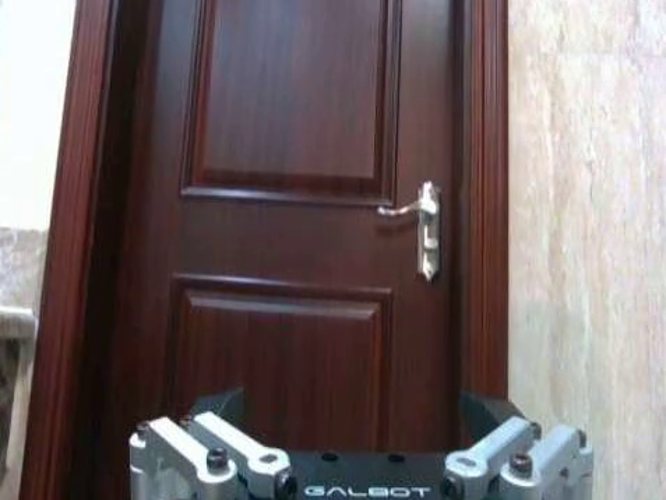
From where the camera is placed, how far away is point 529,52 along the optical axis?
83.1cm

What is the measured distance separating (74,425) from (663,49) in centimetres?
116.8

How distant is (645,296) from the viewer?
0.766 meters

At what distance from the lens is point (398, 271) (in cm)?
89.0

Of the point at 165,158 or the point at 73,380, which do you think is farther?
the point at 165,158

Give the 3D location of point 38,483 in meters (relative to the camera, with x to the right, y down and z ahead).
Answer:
(-0.499, 0.297, 0.758)

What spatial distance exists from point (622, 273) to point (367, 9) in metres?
0.622

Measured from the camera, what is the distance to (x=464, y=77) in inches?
34.03

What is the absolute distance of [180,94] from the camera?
962 mm

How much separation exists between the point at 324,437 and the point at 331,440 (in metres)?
0.014

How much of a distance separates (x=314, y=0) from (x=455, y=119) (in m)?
0.361

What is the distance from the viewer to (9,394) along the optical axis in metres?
0.768

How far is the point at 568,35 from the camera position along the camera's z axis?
831mm

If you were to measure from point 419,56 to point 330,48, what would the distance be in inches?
7.41

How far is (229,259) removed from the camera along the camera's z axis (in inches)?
35.85

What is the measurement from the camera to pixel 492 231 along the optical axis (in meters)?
0.778

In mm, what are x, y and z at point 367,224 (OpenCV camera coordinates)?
(69, -39, 905)

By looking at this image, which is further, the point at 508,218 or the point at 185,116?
the point at 185,116

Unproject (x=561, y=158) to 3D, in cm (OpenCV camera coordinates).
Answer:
(40.6, -12.2, 80.4)

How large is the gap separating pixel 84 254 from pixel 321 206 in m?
0.446

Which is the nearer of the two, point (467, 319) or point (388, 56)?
point (467, 319)
